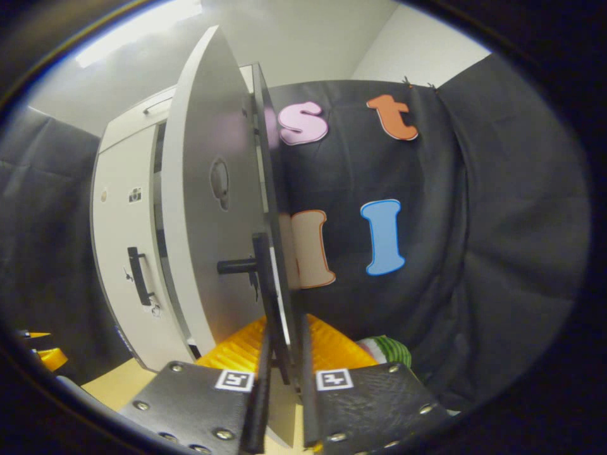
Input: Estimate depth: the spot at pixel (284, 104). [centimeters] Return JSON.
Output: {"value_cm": 75.8}
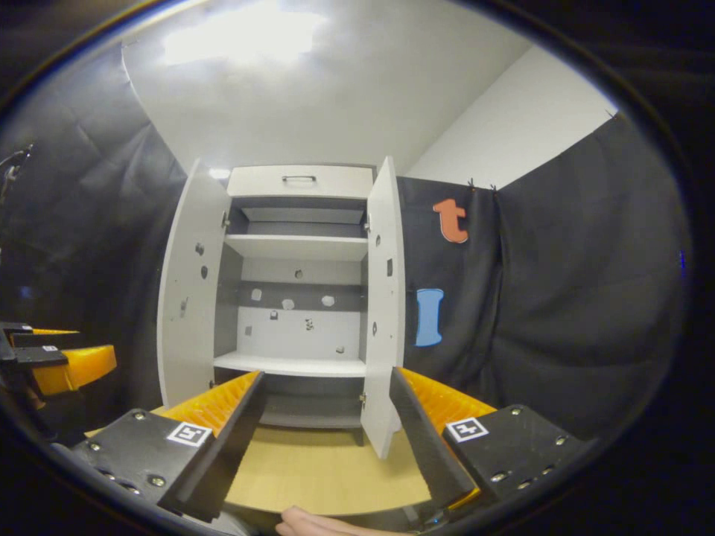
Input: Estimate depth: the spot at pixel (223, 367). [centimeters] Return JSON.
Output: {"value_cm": 56.2}
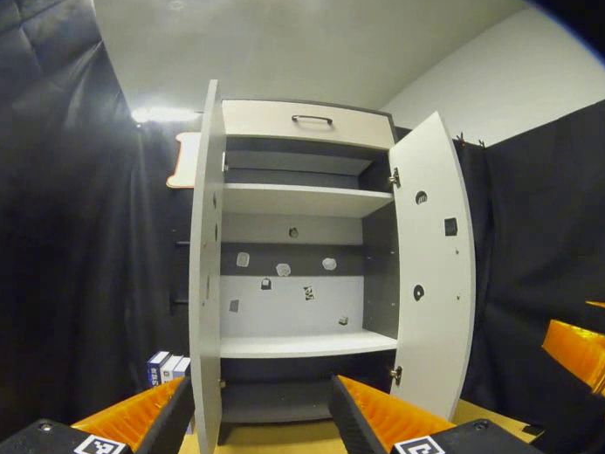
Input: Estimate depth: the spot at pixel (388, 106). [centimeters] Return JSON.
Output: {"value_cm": 232.3}
